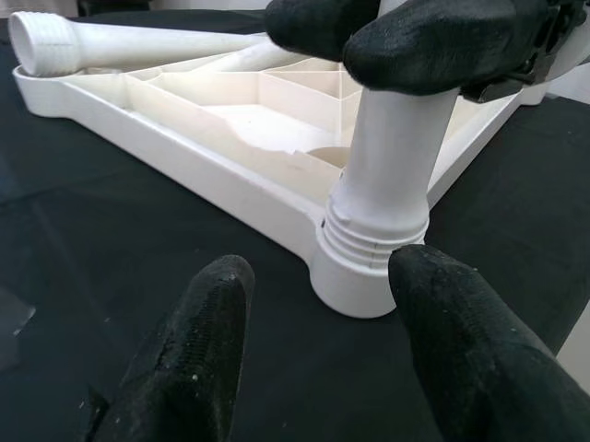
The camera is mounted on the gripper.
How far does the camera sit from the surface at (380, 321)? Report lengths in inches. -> Estimated at 7.6in.
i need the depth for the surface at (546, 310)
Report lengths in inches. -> The depth is 8.7in.
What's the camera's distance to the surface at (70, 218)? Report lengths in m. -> About 0.238m from the camera.
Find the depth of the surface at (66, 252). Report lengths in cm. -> That's 21.4cm.
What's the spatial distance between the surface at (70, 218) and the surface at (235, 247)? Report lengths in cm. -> About 10.9cm apart.
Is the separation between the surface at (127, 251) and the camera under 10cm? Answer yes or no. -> no
